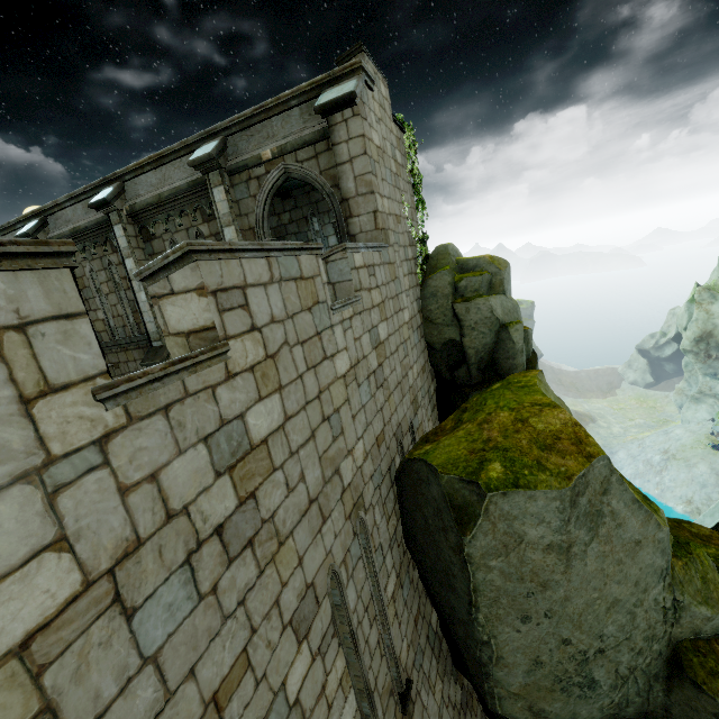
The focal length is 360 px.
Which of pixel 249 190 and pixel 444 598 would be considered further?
pixel 249 190

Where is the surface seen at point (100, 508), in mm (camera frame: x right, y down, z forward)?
(-1483, 852, 2059)

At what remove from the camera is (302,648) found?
3654 mm

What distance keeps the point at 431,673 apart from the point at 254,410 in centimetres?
729

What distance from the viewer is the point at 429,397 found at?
1007cm

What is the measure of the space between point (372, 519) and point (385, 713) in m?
2.80

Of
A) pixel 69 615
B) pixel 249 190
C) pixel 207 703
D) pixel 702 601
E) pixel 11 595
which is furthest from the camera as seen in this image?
pixel 249 190

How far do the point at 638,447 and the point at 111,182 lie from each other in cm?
7588

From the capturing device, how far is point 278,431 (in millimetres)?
3637

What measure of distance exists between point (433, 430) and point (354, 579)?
3091 mm

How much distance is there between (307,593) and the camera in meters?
3.82

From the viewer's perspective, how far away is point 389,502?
6.35 m

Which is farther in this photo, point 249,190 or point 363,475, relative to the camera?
point 249,190

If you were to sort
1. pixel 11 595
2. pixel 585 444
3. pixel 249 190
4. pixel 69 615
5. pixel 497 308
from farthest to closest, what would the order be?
pixel 497 308 → pixel 249 190 → pixel 585 444 → pixel 69 615 → pixel 11 595

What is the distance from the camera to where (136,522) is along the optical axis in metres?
2.23

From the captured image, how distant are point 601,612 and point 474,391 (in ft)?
17.7

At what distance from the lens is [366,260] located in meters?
6.54

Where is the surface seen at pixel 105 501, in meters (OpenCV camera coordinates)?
(-1.47, 0.82, 2.08)

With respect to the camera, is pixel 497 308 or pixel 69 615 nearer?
pixel 69 615

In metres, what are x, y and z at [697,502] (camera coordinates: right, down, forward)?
(46.25, 19.62, 49.25)

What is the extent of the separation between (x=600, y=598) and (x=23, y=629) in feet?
20.3

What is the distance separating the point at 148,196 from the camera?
379 inches

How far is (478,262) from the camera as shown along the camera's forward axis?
9852 millimetres
